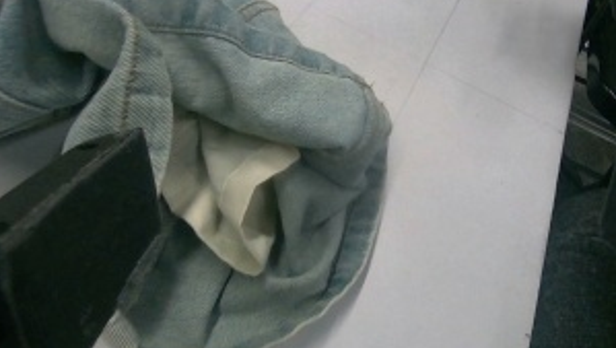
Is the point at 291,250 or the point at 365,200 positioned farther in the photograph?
the point at 365,200

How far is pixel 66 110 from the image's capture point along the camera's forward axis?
0.749 ft

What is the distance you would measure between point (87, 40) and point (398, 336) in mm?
176

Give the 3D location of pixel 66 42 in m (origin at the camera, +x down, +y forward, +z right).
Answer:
(-0.048, 0.174, -0.088)

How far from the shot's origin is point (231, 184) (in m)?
0.185

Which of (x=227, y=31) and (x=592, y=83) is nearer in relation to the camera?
(x=227, y=31)

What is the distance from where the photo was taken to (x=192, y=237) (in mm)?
205

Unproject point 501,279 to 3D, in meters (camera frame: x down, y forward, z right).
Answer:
(0.055, 0.225, 0.102)

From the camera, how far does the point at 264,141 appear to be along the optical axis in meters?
0.197

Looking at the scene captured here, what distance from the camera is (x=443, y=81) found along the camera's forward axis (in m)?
0.301

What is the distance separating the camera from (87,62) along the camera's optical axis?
0.199 metres

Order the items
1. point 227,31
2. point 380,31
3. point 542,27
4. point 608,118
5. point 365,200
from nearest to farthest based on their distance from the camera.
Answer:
1. point 227,31
2. point 365,200
3. point 380,31
4. point 542,27
5. point 608,118

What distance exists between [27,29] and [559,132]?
30.0cm

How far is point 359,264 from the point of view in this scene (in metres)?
0.203

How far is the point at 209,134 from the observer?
0.707 ft

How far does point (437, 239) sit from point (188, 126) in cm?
13.8

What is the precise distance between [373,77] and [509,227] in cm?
12.7

